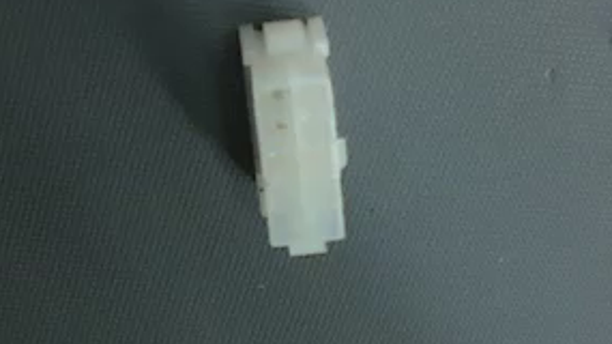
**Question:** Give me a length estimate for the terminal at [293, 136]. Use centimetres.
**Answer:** 3.0 centimetres

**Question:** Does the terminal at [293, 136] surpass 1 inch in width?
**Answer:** no

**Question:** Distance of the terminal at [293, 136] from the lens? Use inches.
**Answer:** 6.6 inches

